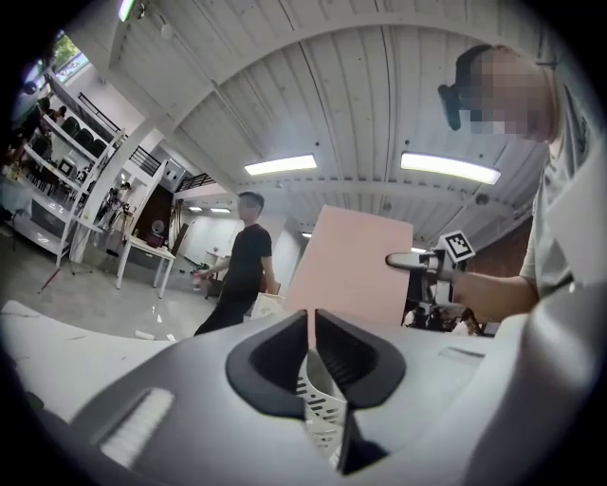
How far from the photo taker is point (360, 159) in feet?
6.13

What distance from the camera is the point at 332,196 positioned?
2.91m

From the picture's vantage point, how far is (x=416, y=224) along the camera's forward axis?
9.164ft

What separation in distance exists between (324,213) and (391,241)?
18.1 centimetres

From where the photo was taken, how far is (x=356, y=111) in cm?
124.1

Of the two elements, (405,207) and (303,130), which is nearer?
(303,130)

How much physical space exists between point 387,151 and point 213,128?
2798 mm

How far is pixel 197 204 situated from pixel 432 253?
22.672ft

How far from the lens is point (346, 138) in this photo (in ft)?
5.28

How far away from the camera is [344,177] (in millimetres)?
2296

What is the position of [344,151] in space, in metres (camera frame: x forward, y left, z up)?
(1.820, -0.534, 1.280)

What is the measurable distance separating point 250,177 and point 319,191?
5.589ft

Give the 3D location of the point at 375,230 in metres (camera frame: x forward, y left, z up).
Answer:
(0.329, -0.165, 0.026)

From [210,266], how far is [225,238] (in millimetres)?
1065

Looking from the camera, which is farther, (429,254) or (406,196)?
(406,196)

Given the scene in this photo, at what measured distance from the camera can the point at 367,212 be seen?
3064 mm

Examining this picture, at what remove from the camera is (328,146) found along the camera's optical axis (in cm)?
182.6

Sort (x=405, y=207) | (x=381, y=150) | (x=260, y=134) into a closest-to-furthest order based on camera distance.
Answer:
(x=381, y=150) → (x=260, y=134) → (x=405, y=207)

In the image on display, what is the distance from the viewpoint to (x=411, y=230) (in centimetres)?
31.4

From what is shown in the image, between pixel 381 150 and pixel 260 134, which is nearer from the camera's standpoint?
pixel 381 150

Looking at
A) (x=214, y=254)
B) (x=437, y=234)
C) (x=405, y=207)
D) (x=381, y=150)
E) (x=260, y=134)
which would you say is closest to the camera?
(x=381, y=150)

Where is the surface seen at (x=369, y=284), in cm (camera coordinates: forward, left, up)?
(27.3, -12.7, -8.9)

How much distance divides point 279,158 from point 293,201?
1.82m
